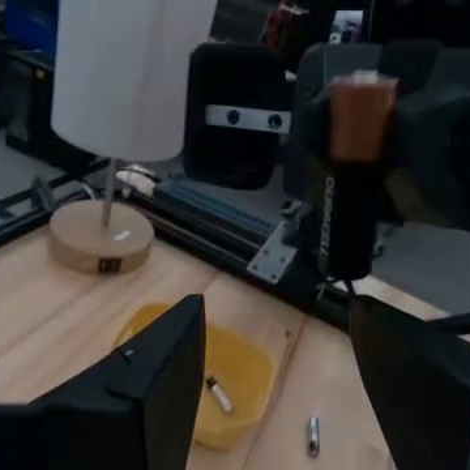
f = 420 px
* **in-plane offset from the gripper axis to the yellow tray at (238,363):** 1.2 cm to the left, 22.7 cm down
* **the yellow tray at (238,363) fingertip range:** 36.7 cm
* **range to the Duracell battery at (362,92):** 8.9 cm
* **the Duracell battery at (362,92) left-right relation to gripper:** right
